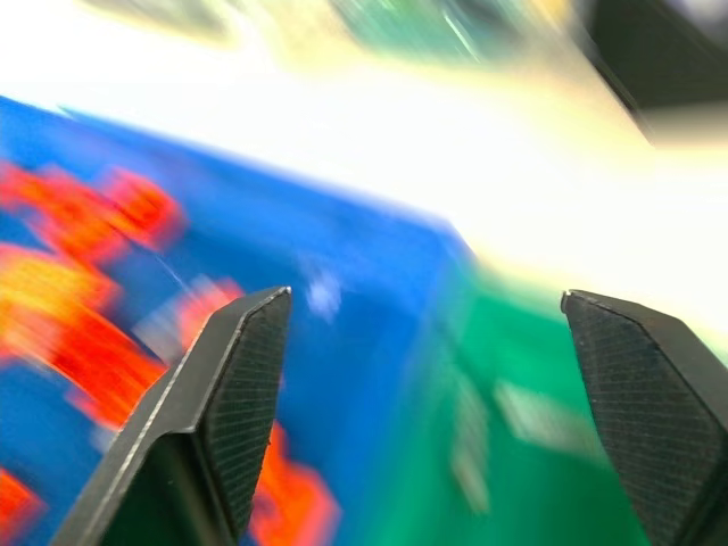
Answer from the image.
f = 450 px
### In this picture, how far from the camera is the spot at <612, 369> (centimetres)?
8.2 centimetres.

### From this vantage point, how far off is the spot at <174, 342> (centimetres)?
21.6 centimetres.

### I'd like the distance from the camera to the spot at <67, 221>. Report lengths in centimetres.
26.0 centimetres.

